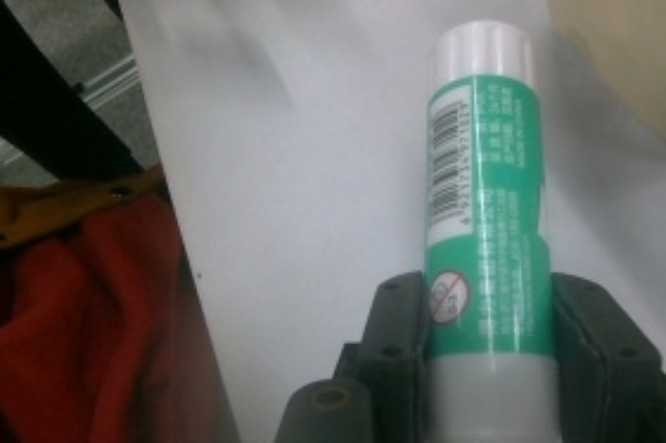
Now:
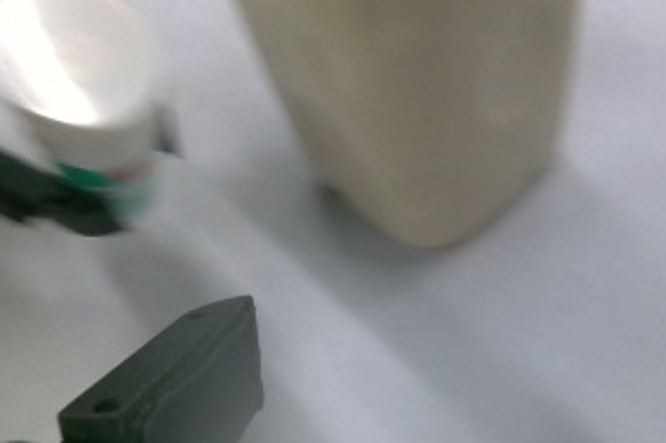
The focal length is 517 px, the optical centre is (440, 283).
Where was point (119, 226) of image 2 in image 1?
moved
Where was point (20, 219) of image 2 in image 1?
moved
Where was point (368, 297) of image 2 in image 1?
[592, 190]
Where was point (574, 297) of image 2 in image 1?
out of view
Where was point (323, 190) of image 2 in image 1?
[555, 46]
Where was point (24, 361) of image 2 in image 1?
[239, 185]
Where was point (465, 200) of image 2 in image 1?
out of view
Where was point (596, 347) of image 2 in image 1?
out of view
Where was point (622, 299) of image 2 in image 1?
out of view
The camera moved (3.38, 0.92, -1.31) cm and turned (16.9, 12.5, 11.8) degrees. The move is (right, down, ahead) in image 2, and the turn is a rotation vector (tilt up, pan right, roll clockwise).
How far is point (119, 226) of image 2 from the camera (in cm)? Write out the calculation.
Match in image 1: it moved, so can't triangulate
Estimated depth ≈ 14.1 cm
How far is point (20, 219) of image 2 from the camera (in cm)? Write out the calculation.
Match in image 1: it moved, so can't triangulate
Estimated depth ≈ 12.9 cm
